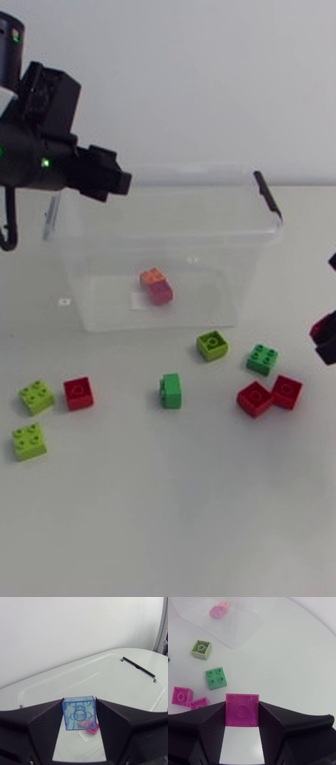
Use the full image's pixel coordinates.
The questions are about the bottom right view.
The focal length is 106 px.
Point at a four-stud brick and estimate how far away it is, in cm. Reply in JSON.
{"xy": [215, 677], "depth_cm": 17.6}
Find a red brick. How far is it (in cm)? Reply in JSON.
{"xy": [242, 709], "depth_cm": 9.4}
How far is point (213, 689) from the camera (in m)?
0.18
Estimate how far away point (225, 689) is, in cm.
19.0
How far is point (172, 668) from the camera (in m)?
0.19
